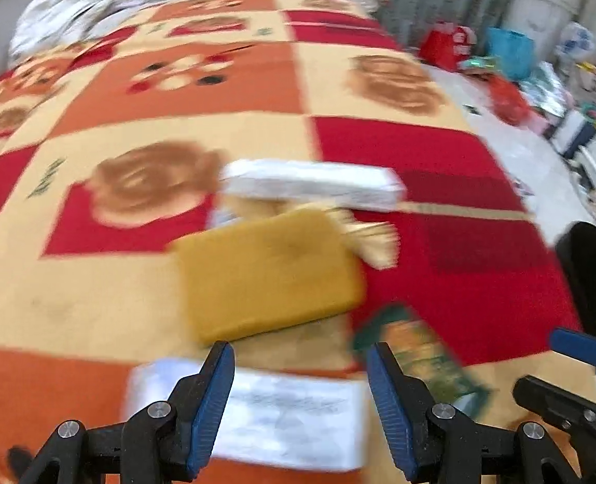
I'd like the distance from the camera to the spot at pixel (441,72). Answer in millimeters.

1713 millimeters

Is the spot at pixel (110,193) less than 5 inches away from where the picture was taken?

no

